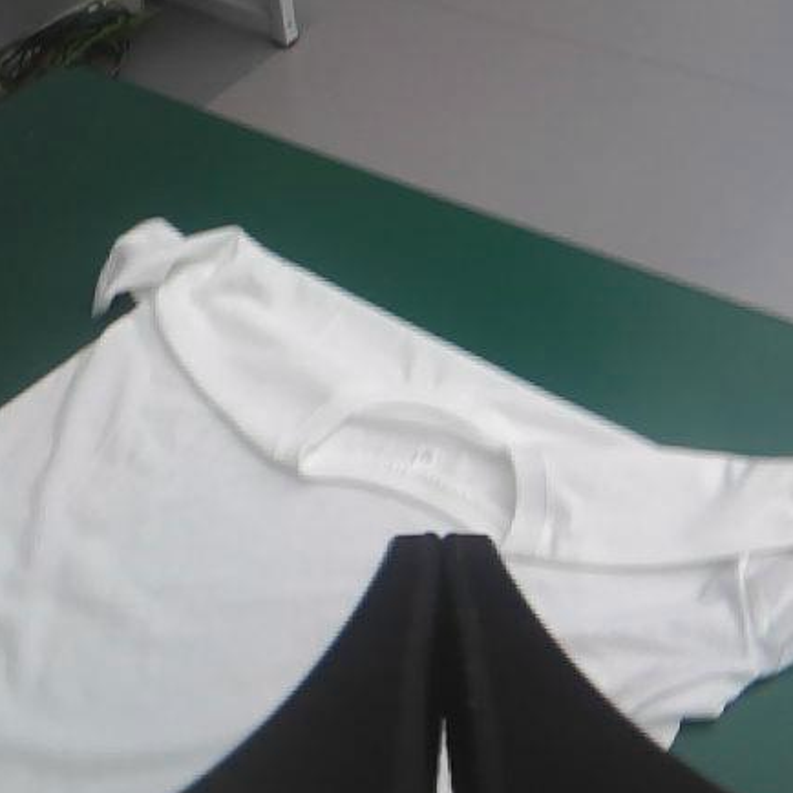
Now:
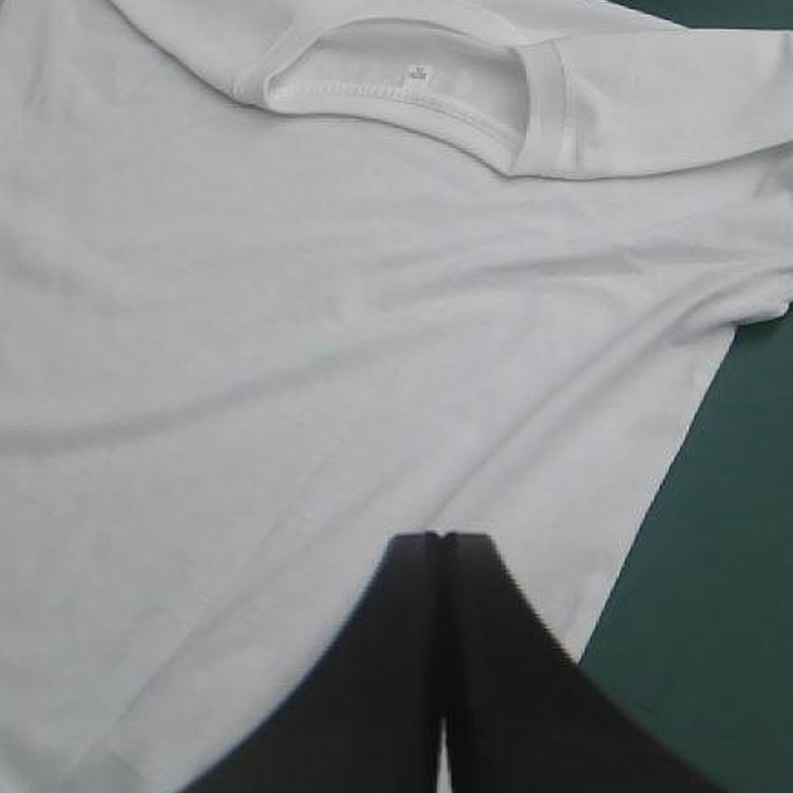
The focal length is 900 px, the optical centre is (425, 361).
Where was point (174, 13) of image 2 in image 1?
[233, 379]
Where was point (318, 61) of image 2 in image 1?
[346, 434]
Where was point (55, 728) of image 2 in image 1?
out of view
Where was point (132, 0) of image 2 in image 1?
[200, 364]
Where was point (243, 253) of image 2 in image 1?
[266, 602]
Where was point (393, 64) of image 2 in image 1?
[408, 446]
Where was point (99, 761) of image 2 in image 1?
out of view
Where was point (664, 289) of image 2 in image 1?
[619, 681]
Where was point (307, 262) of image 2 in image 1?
[320, 617]
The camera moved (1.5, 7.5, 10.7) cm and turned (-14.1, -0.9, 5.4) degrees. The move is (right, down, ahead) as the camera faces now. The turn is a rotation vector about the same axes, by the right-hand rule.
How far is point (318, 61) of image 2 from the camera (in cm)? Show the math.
In image 1: (346, 434)
Lens distortion: small
Corrected for the turn = (346, 434) rotated by (14.1, 0.9, -5.4) degrees = (356, 218)
Shift in y = 218 - 61 = 157 px
Pixels from centre = 218 - 361 = -143 px
Depth = (focal length × move down - pixels from centre × move ahead) / shift = (900 × 7.5 - (-143) × 10.7) / 157 = (6750 - (-1530.1)) / 157 = 8280.1 / 157 = 52.7 cm
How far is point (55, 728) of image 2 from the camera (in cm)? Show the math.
In image 1: out of view, so can't triangulate
Depth ≈ 38.0 cm
